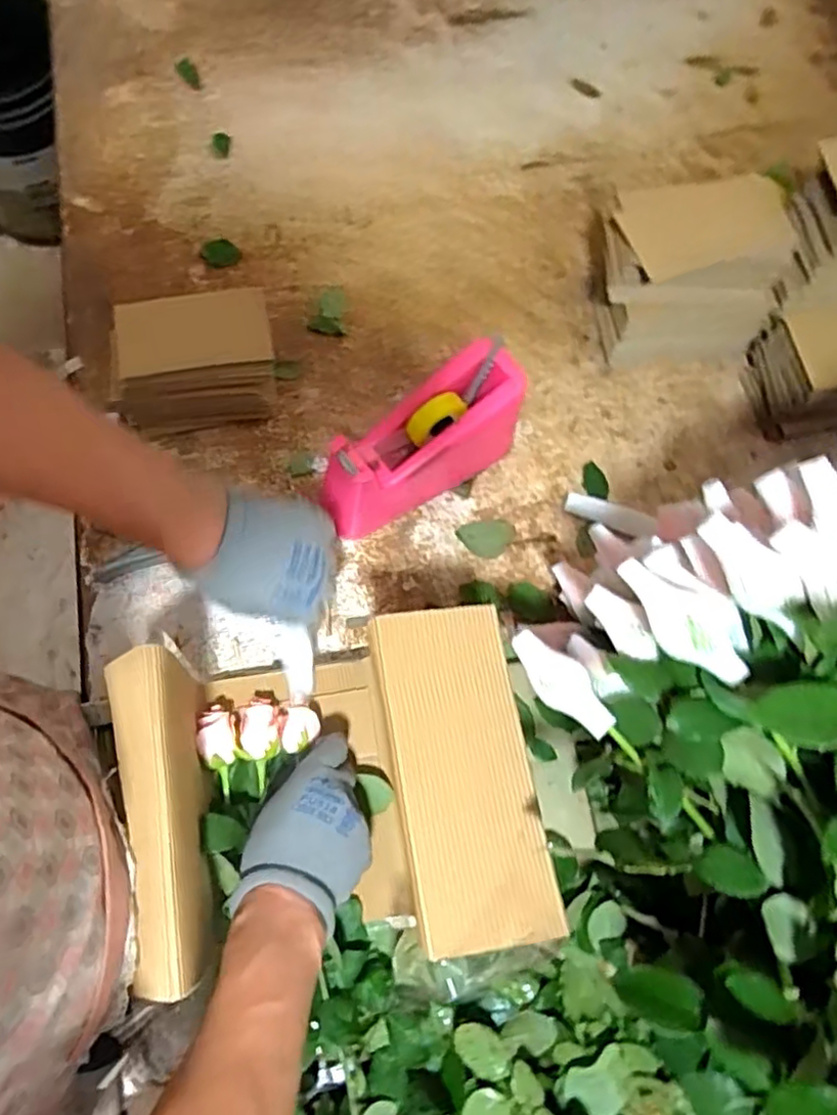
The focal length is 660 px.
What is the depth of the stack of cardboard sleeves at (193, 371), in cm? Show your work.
Opposite edges: (113, 362), (275, 362)
Actual span ≈ 15.4 cm
Span in the image = 275 - 113 = 162 px
Distance = focal length * actual span / span in the image = 660 * 15.4 / 162 = 62.7 cm
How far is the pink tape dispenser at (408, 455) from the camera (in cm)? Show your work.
Opposite edges: (329, 514), (525, 373)
Actual span ≈ 22.1 cm
Span in the image = sqrt((525 - 329)^2 + (514 - 373)^2) = 241 px
Distance = focal length * actual span / span in the image = 660 * 22.1 / 241 = 60.5 cm
